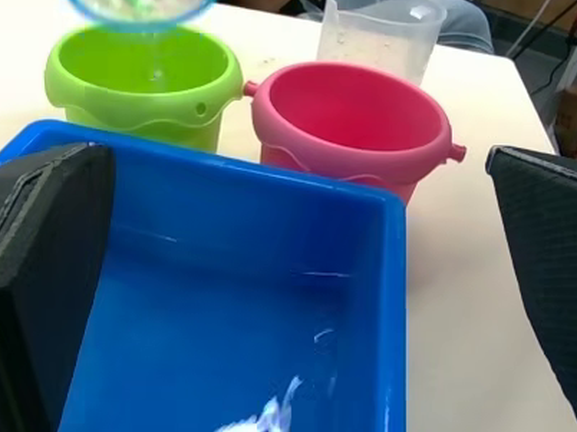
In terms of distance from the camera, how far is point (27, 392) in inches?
2.50

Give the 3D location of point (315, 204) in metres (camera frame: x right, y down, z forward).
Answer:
(0.012, -0.005, 0.256)

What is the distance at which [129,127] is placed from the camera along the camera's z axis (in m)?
0.27

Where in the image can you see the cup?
(382, 23)

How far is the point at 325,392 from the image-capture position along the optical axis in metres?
0.23

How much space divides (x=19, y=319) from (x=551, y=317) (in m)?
0.07

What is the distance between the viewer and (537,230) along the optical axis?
0.08 meters

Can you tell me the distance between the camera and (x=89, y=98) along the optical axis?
0.27 metres

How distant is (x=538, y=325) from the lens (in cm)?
8.5

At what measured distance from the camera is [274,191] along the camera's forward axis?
10.12 inches

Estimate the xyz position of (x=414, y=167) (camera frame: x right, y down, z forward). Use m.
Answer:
(0.058, -0.023, 0.265)

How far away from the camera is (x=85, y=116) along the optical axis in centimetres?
27.5

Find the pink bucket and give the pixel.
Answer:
(353,122)

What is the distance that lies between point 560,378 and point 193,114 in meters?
0.23
